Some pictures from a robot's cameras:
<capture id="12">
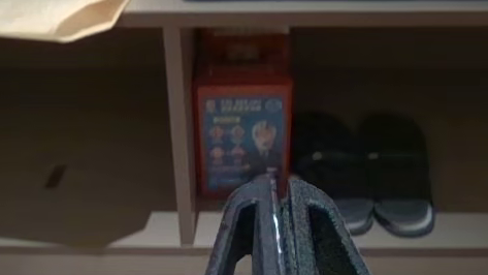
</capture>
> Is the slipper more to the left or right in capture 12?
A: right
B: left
A
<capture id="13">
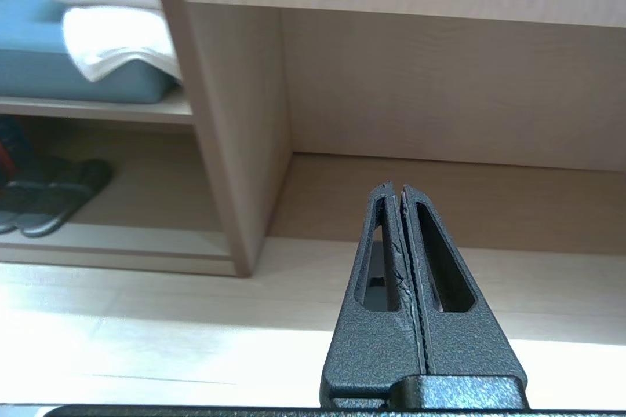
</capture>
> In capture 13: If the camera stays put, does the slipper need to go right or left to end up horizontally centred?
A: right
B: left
A
